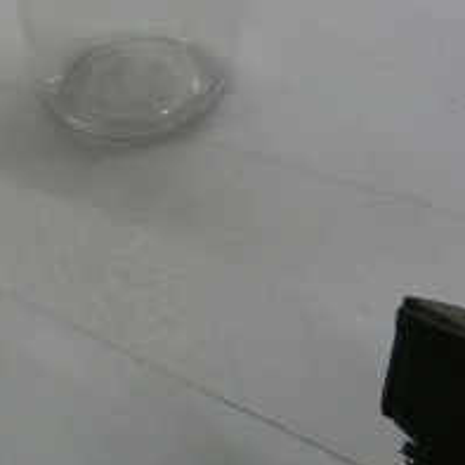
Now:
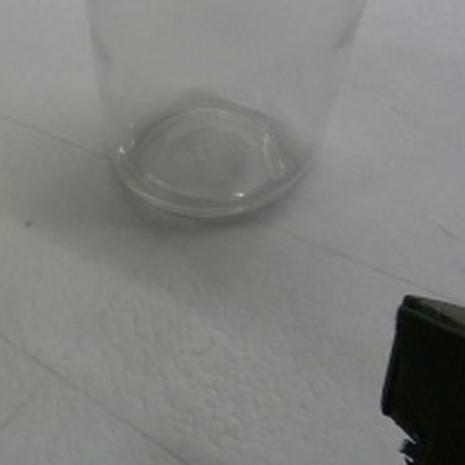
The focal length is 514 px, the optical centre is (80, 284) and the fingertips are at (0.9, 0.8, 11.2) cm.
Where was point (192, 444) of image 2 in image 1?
[130, 336]
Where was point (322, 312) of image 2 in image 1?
[246, 210]
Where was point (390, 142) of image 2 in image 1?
[302, 57]
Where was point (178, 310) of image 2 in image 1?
[112, 222]
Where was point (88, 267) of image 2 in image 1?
[26, 194]
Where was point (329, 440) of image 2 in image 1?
[255, 317]
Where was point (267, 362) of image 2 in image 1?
[197, 258]
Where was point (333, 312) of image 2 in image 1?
[257, 209]
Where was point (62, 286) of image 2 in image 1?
[2, 213]
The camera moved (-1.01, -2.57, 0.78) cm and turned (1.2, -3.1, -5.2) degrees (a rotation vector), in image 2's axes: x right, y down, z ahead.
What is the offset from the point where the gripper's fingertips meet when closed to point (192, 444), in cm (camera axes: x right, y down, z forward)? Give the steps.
Match in image 1: (130, 336)
Lens distortion: small
With the camera's turn undone = (130, 336) rotated by (-1.2, 3.1, 5.2) degrees = (153, 353)
Disparity in y = 353 - 444 = -91 px
Pixels from centre = 353 - 284 = 69 px
Depth = (focal length * move down - pixels from centre * move ahead) / disparity = (514 * (-2.57) - 69 * 0.78) / (-91) = (-1320.98 - 53.82) / (-91) = -1374.8 / (-91) = 15.1 cm
Right of the camera = (x - centre x) * depth / focal length = (192 - 80) * 15.1 / 514 = 3.3 cm
Down from the camera = (y - centre y) * depth / focal length = (444 - 284) * 15.1 / 514 = 4.7 cm
From the fingertips = (right, down, depth) - fingertips = (3.3, 4.7, 15.1) - (0.9, 0.8, 11.2) = (2.4, 3.9, 3.9) cm
Would closing now pinch that exact spot? no
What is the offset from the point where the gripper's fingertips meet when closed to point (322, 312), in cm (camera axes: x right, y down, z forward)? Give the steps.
Match in image 1: (246, 210)
Lens distortion: small
With the camera's turn undone = (246, 210) rotated by (-1.2, 3.1, 5.2) degrees = (282, 236)
Disparity in y = 236 - 312 = -76 px
Pixels from centre = 236 - 284 = -48 px
Depth = (focal length * move down - pixels from centre * move ahead) / disparity = (514 * (-2.57) - (-48) * 0.78) / (-76) = (-1320.98 - (-37.44)) / (-76) = -1283.54 / (-76) = 16.9 cm
Right of the camera = (x - centre x) * depth / focal length = (322 - 80) * 16.9 / 514 = 8.0 cm
Down from the camera = (y - centre y) * depth / focal length = (312 - 284) * 16.9 / 514 = 0.9 cm
From the fingertips = (right, down, depth) - fingertips = (8.0, 0.9, 16.9) - (0.9, 0.8, 11.2) = (7.1, 0.1, 5.7) cm
Would closing now pinch that exact spot? no
